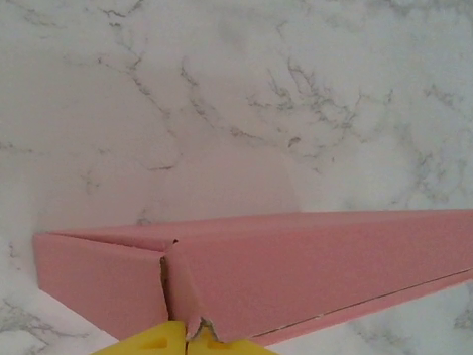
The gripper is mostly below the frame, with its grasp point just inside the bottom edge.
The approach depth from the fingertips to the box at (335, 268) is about 1.3 inches.
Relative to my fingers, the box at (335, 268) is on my right.
